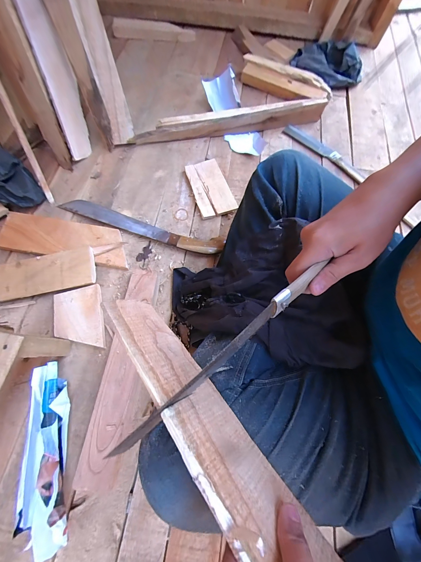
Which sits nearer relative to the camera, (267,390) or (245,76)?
(267,390)

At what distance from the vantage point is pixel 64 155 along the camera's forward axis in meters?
0.631

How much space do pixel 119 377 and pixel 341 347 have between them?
1.225 feet

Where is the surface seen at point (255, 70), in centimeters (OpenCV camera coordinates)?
(15.6, -73.2, 81.2)

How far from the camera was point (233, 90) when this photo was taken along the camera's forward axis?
727 millimetres

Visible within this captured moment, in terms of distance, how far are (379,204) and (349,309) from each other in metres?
0.139

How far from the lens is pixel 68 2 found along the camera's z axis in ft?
1.654

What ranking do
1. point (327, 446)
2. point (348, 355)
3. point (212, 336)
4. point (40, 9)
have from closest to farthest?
1. point (327, 446)
2. point (348, 355)
3. point (212, 336)
4. point (40, 9)

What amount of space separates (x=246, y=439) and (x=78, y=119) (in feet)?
2.732

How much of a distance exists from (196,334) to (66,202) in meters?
0.493

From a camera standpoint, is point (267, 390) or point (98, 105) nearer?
point (267, 390)

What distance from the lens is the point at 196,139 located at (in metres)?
0.712

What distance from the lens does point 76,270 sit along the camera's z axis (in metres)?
0.508

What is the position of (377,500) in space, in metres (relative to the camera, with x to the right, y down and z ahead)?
(0.188, 0.247, 0.263)

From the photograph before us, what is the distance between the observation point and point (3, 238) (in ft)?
1.781

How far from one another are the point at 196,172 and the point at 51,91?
0.393 metres

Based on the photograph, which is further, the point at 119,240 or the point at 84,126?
the point at 84,126

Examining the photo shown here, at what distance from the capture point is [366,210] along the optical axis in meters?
0.221

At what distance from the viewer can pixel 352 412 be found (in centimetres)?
27.7

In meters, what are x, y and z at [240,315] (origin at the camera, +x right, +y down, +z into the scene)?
(0.044, 0.049, 0.337)

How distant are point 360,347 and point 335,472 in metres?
0.140

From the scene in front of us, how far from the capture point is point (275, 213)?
1.336 feet

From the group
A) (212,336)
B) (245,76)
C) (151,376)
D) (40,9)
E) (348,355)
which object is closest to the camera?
(151,376)
